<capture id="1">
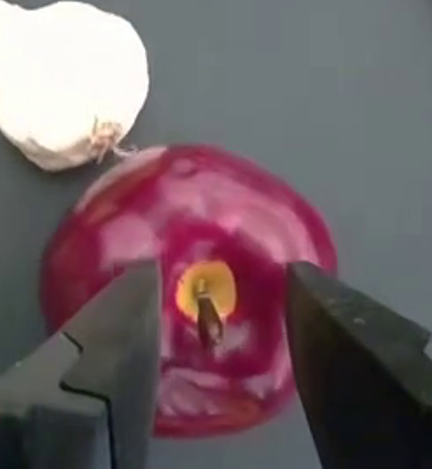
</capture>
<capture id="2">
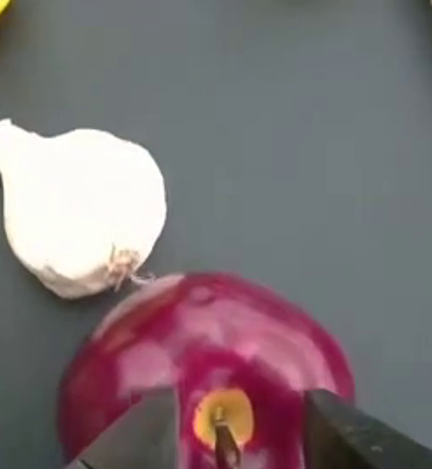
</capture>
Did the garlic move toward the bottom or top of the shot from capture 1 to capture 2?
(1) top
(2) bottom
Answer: 2
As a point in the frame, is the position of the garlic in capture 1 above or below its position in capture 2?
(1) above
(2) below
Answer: 1
